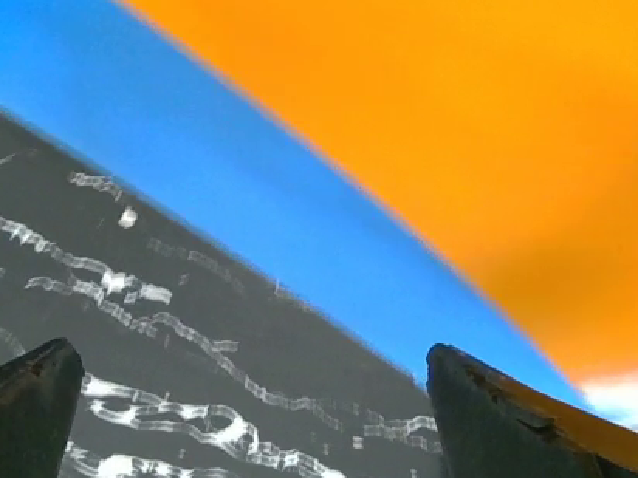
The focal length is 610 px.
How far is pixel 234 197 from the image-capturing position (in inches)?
7.43

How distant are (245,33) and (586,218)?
0.107 metres

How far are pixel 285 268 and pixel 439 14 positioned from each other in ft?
0.301

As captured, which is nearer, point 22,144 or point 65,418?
point 65,418

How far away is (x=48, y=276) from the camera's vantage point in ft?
0.726

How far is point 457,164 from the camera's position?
17.3 cm

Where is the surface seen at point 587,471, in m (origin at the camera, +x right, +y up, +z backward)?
(0.035, -0.030, -0.080)

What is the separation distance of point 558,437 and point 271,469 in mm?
206

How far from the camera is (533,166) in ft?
0.557

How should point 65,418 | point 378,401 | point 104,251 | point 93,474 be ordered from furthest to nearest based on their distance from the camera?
point 93,474, point 378,401, point 104,251, point 65,418

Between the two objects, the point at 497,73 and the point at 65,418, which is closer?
the point at 65,418

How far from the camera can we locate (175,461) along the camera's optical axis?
0.281m

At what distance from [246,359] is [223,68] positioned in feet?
0.378

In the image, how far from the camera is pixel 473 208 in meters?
0.180

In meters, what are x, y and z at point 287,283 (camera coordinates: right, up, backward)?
(-0.011, -0.016, -0.207)

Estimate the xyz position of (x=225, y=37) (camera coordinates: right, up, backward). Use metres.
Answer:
(-0.025, 0.053, -0.160)

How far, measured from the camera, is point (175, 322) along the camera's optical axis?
0.741 ft

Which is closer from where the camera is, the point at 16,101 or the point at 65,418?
the point at 65,418

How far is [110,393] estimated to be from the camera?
0.845ft

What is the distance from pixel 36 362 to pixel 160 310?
10.7 cm

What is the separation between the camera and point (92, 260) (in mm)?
214

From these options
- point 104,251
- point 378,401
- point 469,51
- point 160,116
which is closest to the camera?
point 469,51

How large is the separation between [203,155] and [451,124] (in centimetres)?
7.1
